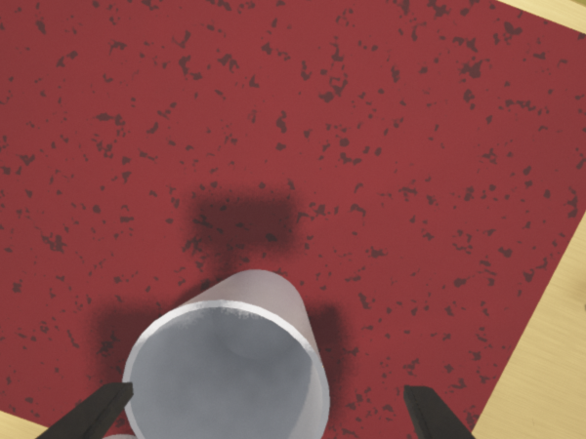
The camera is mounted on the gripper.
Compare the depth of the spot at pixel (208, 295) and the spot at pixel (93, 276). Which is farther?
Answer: The more distant is the spot at pixel (93, 276).
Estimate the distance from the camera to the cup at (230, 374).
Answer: I'd say 23.2 centimetres.
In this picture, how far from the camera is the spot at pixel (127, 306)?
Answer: It's about 25.3 centimetres away.
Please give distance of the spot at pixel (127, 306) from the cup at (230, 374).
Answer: Looks like 8.4 centimetres.
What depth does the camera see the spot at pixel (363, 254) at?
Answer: The depth is 23.5 centimetres.
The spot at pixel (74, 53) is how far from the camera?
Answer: Looks like 22.7 centimetres.
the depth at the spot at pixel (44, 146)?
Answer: 23.8 centimetres, roughly.
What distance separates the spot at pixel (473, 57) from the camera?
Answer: It's roughly 21.1 centimetres from the lens.
